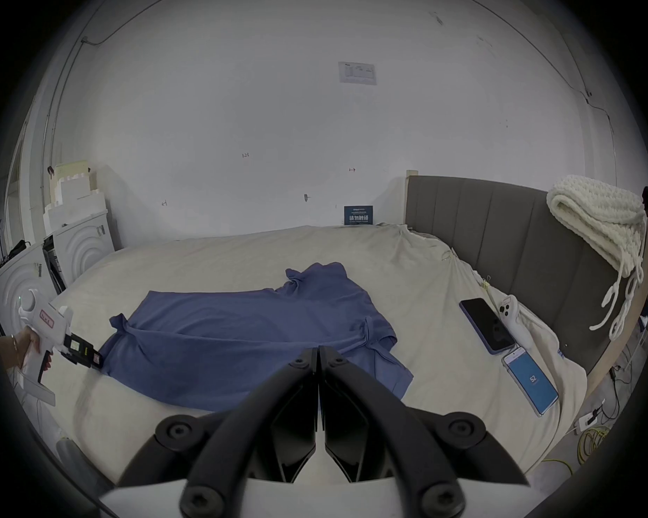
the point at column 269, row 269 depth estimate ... 62.0 cm
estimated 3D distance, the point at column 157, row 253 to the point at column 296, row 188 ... 86.8 cm
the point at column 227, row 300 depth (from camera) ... 45.6 cm
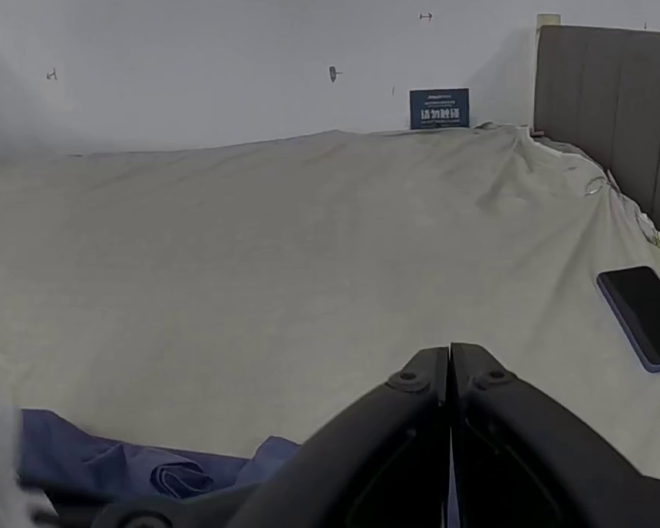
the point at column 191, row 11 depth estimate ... 110.4 cm
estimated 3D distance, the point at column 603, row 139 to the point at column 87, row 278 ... 91.2 cm
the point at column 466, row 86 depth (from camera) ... 114.2 cm
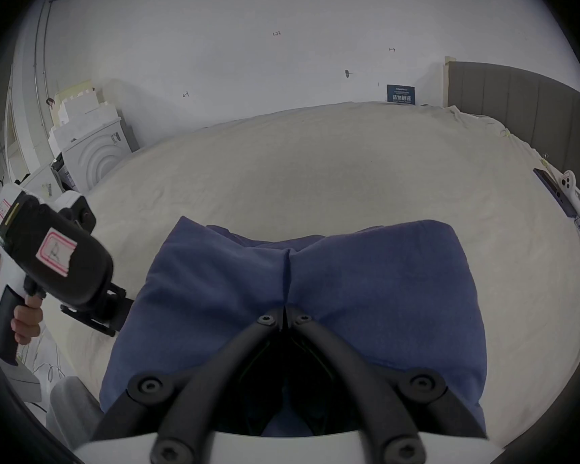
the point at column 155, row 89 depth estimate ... 84.3 cm
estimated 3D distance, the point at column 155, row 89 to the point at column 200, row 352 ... 154.6 cm
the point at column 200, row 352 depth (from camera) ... 10.1 cm
